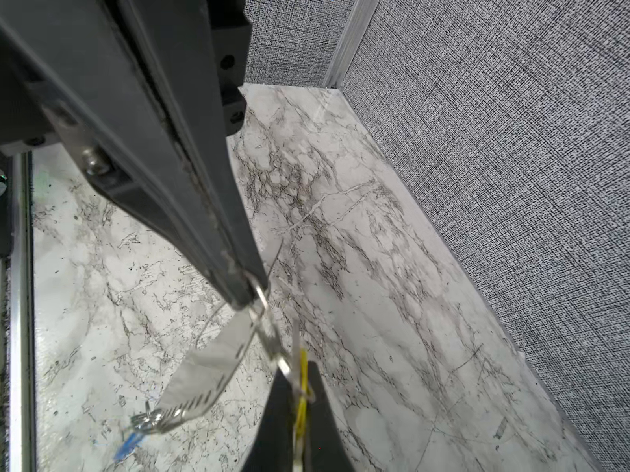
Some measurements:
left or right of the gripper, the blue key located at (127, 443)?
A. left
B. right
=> A
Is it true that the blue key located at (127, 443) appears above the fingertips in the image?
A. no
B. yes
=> A
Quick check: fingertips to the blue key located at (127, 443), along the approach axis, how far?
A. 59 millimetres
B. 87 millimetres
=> B
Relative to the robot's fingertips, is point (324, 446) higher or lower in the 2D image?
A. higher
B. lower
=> B
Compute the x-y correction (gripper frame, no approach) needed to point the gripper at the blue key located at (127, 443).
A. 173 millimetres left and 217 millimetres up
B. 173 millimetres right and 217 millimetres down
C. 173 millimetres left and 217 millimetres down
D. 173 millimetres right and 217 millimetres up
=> C
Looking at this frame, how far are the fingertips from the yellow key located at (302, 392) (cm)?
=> 1.8 centimetres
